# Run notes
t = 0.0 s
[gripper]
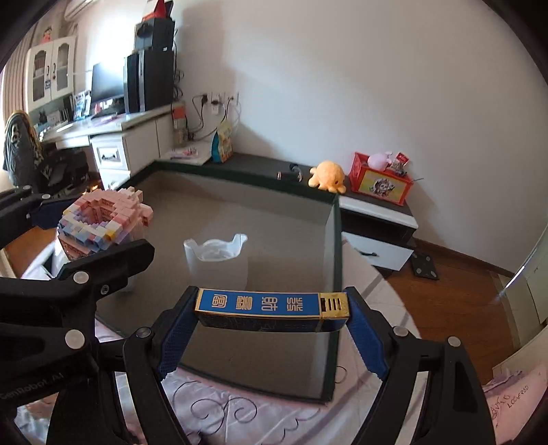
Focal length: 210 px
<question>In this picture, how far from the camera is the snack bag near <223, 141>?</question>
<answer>Roughly 42.1 inches.</answer>
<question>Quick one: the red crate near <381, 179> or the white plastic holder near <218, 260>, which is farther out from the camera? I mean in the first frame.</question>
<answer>The red crate sits farther back.</answer>
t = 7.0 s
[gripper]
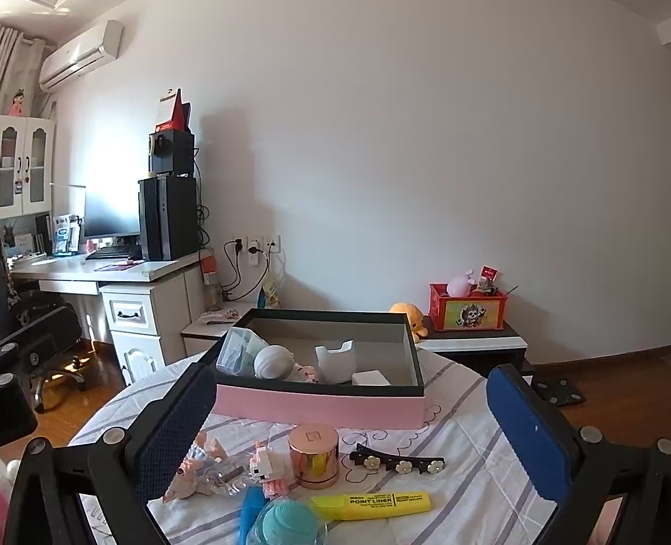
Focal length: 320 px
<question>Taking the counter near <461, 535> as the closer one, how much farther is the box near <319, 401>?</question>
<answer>by 6.2 inches</answer>
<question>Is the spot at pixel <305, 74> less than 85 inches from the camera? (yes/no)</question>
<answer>yes</answer>
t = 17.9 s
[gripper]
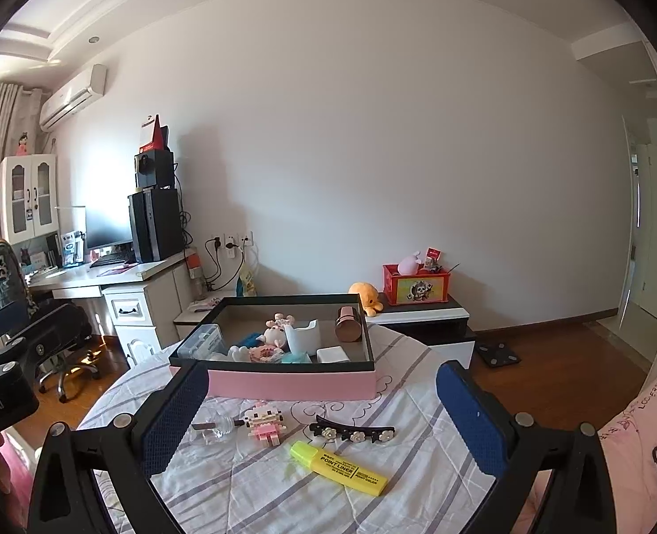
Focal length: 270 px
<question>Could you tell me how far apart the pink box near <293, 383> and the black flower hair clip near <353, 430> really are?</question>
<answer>That's roughly 3.8 inches.</answer>
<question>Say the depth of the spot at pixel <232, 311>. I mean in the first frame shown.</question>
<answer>Maybe 3.8 inches.</answer>
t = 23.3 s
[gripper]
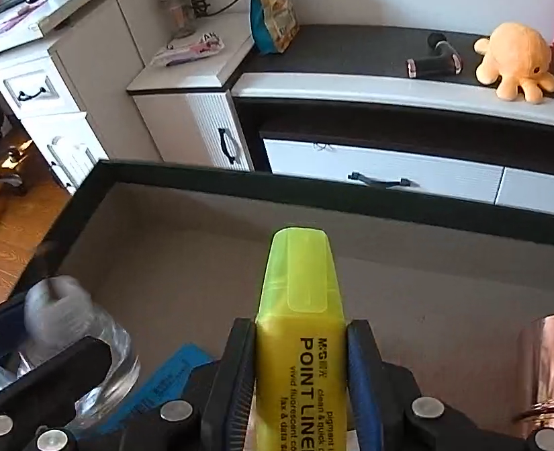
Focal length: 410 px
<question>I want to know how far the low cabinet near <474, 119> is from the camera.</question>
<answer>Its depth is about 30.0 inches.</answer>
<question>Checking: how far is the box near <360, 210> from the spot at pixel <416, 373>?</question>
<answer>Approximately 3.1 inches.</answer>
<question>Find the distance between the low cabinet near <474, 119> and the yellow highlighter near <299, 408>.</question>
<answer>roughly 32.1 inches</answer>
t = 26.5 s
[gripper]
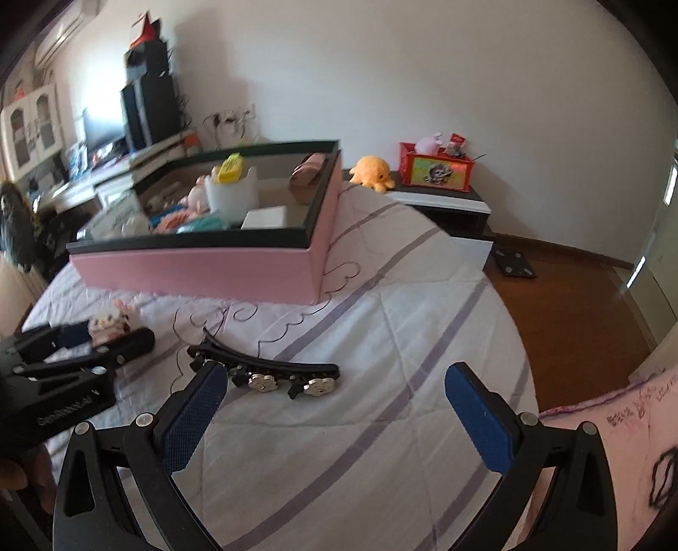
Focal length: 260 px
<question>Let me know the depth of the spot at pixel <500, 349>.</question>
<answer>Its depth is about 5.5 inches.</answer>
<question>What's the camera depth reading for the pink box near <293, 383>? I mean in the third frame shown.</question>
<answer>The camera is 12.3 inches from the pink box near <293, 383>.</answer>
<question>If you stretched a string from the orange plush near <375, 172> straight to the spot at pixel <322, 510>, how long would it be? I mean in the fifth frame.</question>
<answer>Somewhere around 42.3 inches.</answer>
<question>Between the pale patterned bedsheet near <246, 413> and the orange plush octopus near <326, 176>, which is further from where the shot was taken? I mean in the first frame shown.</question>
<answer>That would be the orange plush octopus.</answer>
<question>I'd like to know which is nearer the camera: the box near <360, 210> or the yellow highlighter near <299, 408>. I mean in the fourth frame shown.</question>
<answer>The yellow highlighter is nearer the lens.</answer>
